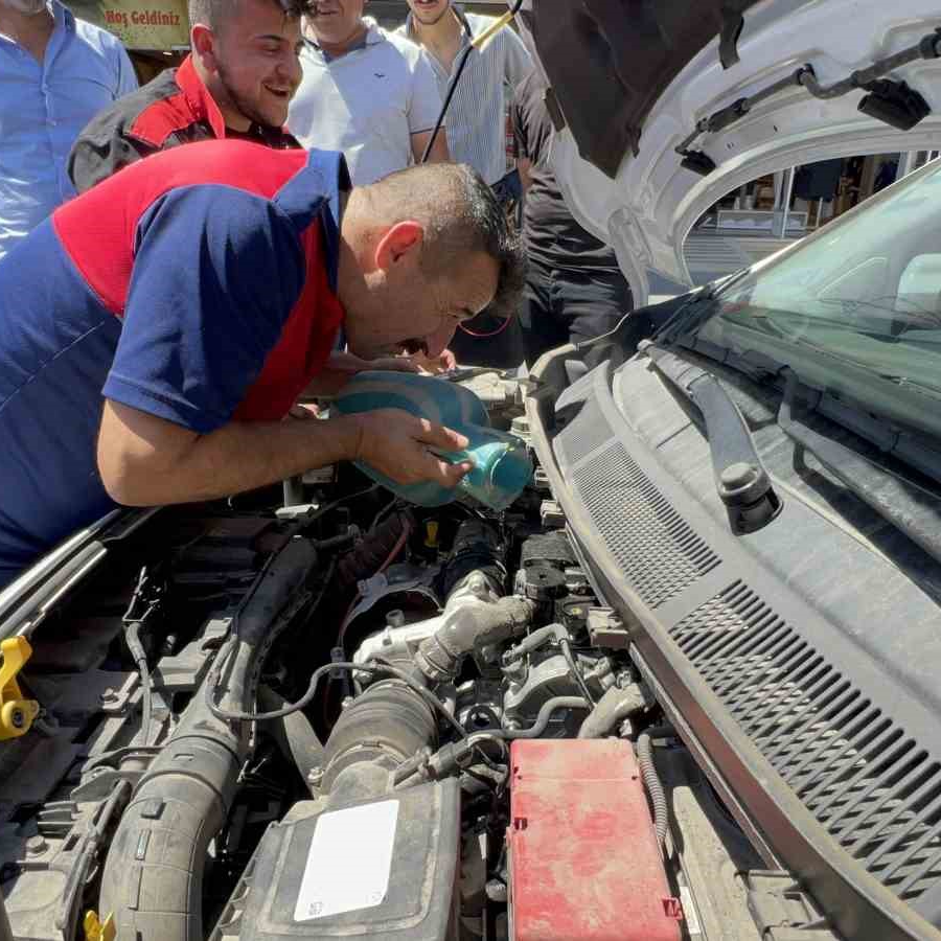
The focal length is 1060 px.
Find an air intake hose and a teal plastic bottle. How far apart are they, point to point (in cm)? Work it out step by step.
Air intake hose: pixel (376, 740), depth ≈ 98.9 cm
Teal plastic bottle: pixel (456, 415), depth ≈ 133.3 cm
Difference in the image plane ≈ 32.7 cm
Depth difference = 133.3 - 98.9 = 34.4 cm
Distance = √(difference in the image plane² + depth difference²) = √(32.7² + 34.4²) = 47.5 cm
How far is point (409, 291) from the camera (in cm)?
119.9
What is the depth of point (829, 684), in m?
0.810
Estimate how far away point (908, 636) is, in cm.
81.0
